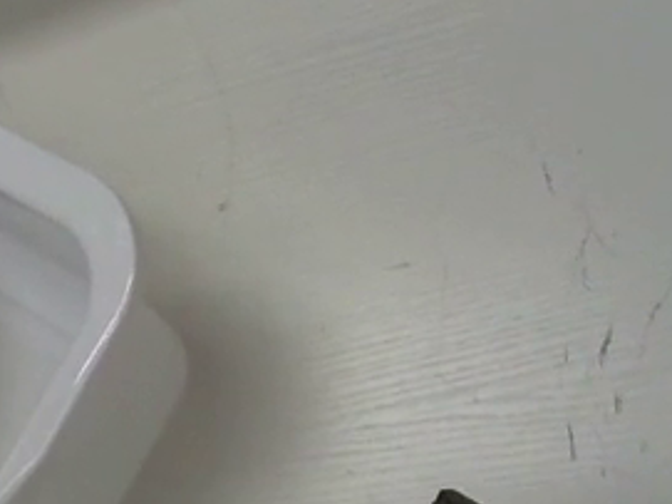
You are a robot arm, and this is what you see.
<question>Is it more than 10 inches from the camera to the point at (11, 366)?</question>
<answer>yes</answer>
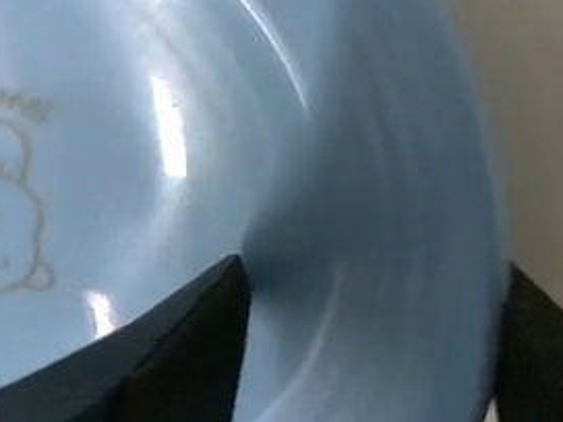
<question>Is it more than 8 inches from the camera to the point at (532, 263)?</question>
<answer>no</answer>
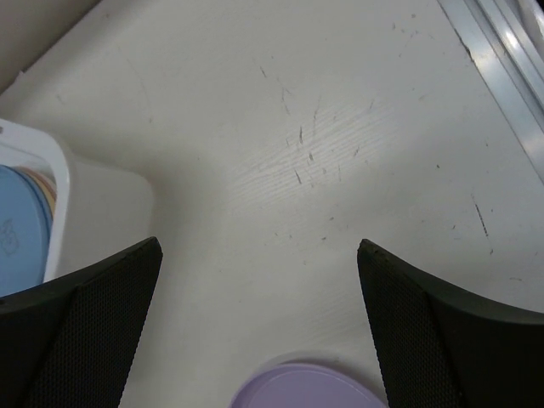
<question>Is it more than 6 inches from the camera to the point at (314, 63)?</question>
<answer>yes</answer>
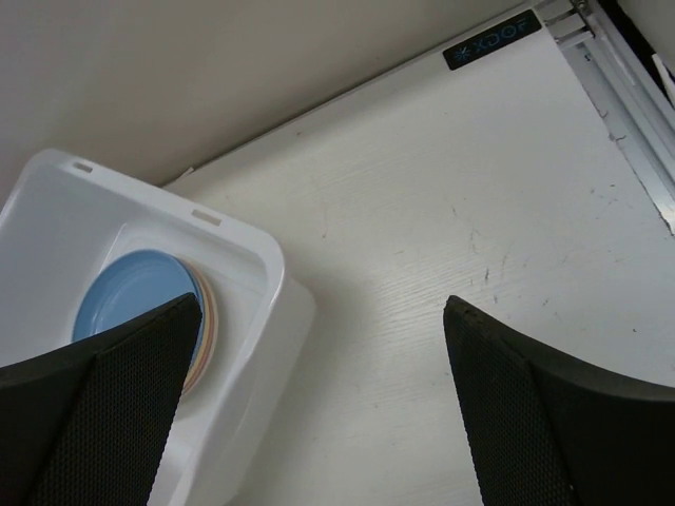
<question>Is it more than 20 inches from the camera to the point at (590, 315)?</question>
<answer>no</answer>
